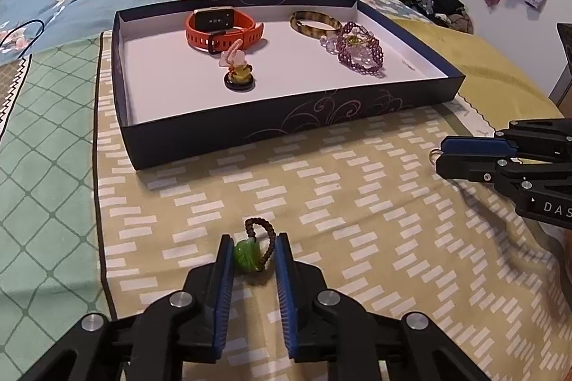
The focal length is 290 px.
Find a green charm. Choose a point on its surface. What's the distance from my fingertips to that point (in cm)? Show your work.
Where the fingertips would meet: pixel (252, 245), depth ~ 13.1 cm
Green charm: pixel (248, 256), depth ~ 12.0 cm
Ahead = object depth - fingertip depth = 12.0 - 13.1 = -1.1 cm
Right of the fingertips ~ -0.2 cm
Down from the fingertips ~ 0.2 cm
Distance = sqrt(ahead**2 + right**2 + down**2) = sqrt((-1.1)**2 + (-0.2)**2 + 0.2**2) = 1.1 cm
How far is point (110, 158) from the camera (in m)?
0.158
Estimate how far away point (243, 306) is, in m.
0.114
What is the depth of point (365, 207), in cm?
15.3
